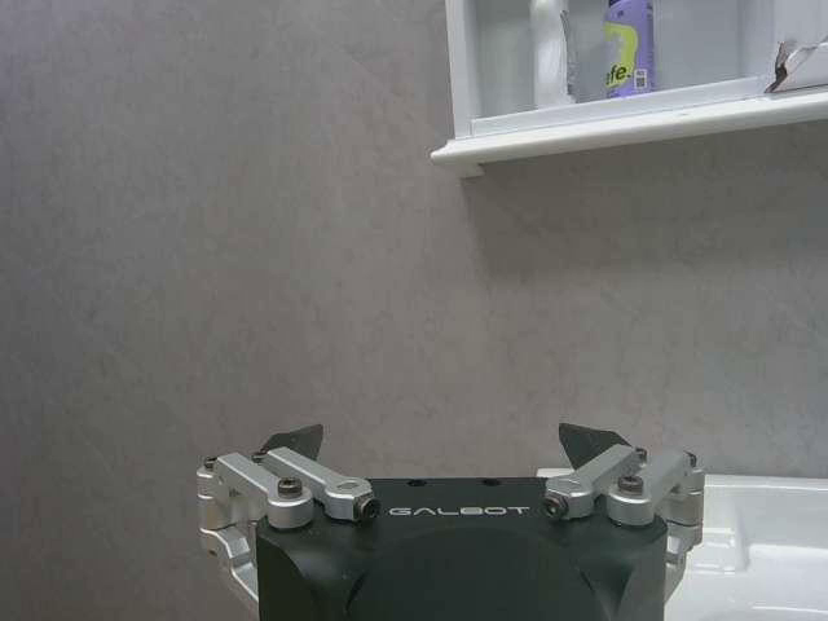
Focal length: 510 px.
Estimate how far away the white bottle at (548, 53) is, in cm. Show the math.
Actual span: about 3.4 cm
Edges: (535, 54), (570, 52)
Span in the image = sqrt((570 - 535)^2 + (54 - 52)^2) = 35 px
Distance = focal length * actual span / span in the image = 510 * 3.4 / 35 = 49.5 cm
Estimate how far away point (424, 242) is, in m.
0.639
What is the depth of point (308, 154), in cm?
67.2
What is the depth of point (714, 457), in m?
0.576
